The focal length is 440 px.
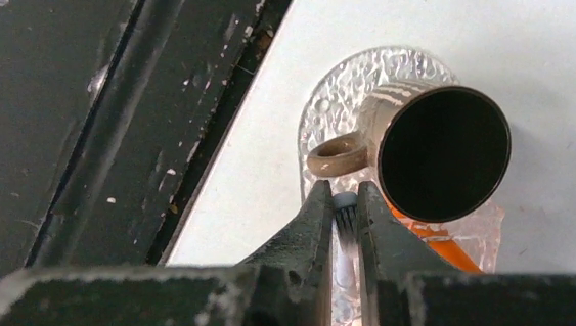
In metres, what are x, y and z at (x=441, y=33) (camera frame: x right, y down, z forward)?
(0.098, -0.083, 0.267)

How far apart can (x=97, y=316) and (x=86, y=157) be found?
10.07 inches

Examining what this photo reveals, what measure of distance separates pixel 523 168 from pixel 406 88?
155mm

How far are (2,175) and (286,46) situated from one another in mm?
173

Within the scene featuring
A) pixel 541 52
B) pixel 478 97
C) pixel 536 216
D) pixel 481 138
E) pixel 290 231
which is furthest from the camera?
pixel 536 216

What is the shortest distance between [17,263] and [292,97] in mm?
188

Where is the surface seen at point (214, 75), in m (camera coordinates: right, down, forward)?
(-0.042, -0.051, 0.261)

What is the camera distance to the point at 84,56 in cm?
24.8

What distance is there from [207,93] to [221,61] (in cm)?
2.0

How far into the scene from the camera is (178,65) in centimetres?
25.7

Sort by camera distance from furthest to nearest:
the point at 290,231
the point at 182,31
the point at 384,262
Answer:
the point at 182,31 → the point at 290,231 → the point at 384,262

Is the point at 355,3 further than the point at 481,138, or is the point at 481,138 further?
the point at 355,3

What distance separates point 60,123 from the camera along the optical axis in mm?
259

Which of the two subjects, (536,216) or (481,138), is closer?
(481,138)

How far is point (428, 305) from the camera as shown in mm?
32

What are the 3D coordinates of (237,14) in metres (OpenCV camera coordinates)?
(-0.028, -0.084, 0.251)

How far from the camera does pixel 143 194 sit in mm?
281

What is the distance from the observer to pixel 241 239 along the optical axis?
30.1 centimetres

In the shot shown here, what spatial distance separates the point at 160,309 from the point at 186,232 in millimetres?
269

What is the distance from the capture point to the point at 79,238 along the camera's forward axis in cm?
28.6

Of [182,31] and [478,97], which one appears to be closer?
[478,97]

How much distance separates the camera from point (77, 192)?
0.904 ft

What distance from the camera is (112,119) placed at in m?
0.264
